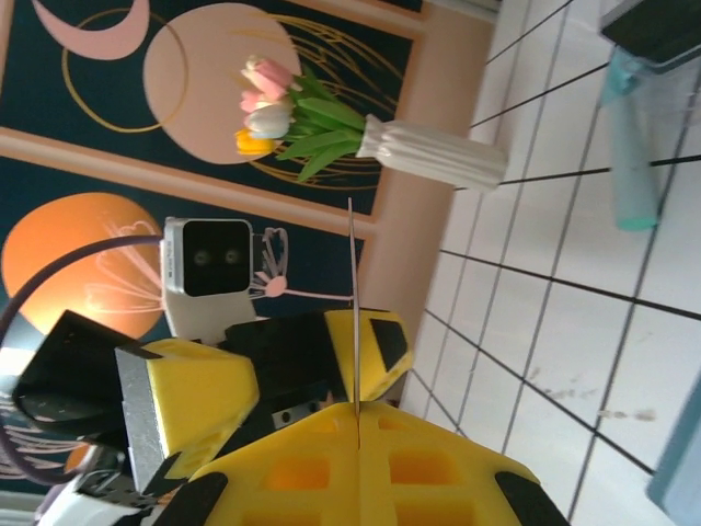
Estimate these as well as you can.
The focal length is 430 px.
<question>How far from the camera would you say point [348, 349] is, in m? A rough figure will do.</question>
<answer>0.24 m</answer>
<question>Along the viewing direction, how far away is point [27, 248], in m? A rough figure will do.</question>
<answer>0.69 m</answer>
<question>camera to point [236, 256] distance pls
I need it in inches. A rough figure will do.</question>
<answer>10 in</answer>
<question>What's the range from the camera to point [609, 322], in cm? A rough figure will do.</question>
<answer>32 cm</answer>
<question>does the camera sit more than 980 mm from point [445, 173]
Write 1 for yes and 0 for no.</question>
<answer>0</answer>
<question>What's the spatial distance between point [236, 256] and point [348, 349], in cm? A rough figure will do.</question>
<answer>8 cm</answer>
